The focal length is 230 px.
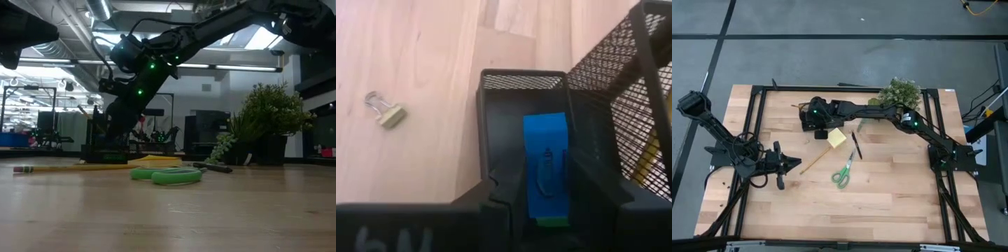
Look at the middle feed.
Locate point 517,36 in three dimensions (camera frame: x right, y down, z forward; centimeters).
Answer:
(1.1, -7.2, 18.1)

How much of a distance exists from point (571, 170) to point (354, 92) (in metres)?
0.139

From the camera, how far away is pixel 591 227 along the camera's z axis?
2.91 inches

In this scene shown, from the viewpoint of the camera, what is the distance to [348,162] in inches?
5.47

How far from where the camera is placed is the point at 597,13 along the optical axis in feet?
0.670

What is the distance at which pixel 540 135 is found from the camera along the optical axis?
97 millimetres

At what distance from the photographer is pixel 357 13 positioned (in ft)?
0.525

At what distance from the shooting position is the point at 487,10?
0.592ft

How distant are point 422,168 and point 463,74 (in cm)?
6.9

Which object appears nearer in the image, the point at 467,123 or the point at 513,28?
the point at 467,123

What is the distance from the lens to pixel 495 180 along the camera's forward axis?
0.234 ft

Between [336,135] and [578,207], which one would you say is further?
[336,135]

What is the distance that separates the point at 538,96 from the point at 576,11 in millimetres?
101

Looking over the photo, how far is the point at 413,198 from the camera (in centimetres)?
14.1

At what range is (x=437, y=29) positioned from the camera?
169 millimetres

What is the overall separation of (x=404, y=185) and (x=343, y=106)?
61 millimetres

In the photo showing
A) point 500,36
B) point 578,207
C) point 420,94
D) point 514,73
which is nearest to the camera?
point 578,207

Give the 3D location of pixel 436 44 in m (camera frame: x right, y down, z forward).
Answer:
(-0.048, -0.058, 0.166)

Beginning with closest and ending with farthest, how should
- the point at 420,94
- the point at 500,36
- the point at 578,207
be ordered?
1. the point at 578,207
2. the point at 420,94
3. the point at 500,36

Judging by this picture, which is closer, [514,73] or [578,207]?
[578,207]

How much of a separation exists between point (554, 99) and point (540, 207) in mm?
81

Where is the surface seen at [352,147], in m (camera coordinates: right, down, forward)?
(-0.089, 0.013, 0.141)
